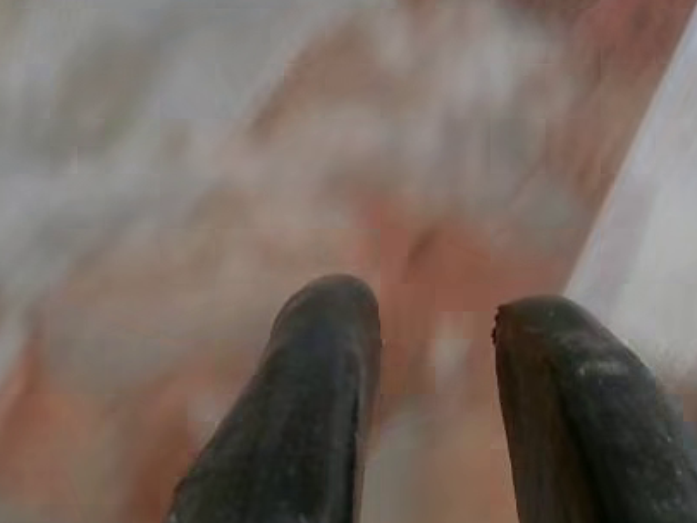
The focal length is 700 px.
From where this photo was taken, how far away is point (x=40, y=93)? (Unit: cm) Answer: Its depth is about 12.2 centimeters.
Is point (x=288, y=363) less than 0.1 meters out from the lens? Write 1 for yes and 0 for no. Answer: 1
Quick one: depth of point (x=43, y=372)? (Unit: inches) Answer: Estimated at 5.4 inches.
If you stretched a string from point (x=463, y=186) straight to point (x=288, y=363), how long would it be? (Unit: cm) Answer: Somewhere around 6.5 centimeters.
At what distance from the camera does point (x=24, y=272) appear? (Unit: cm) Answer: The depth is 13.2 centimeters.
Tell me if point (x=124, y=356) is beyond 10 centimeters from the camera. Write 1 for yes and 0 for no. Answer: 1
